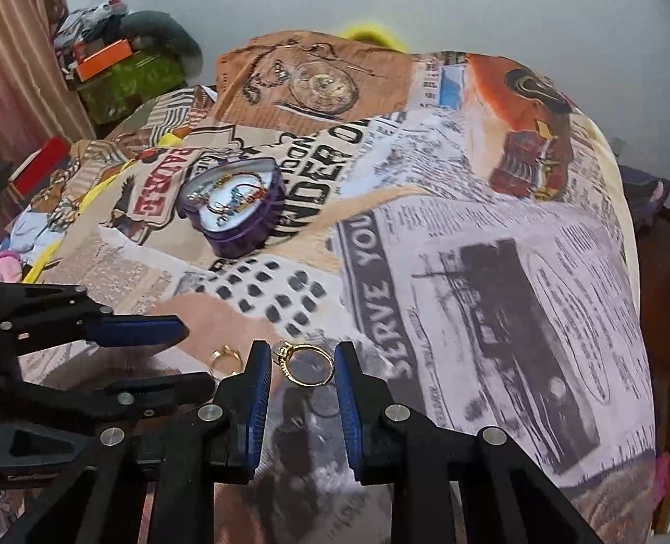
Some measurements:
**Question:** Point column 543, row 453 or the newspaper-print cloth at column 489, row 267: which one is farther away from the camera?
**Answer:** The newspaper-print cloth at column 489, row 267

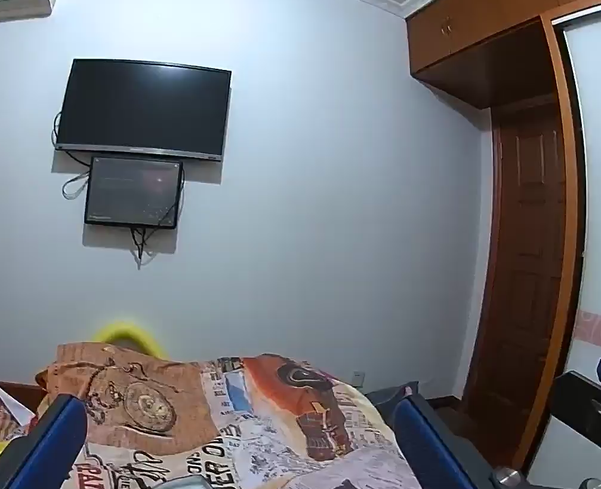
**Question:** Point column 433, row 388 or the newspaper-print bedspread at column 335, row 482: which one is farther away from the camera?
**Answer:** Point column 433, row 388

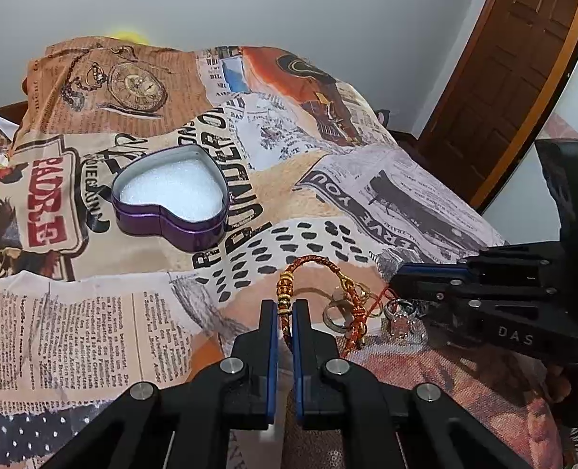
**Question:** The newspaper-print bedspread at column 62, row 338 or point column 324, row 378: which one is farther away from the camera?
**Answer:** The newspaper-print bedspread at column 62, row 338

